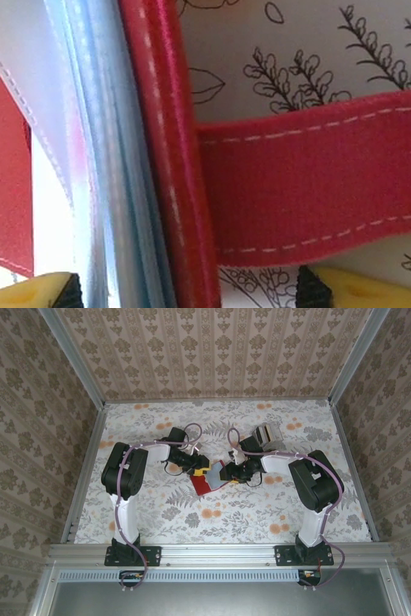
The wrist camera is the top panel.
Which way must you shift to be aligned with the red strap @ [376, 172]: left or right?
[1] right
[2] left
[1] right
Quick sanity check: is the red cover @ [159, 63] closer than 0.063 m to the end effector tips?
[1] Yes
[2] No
[1] Yes
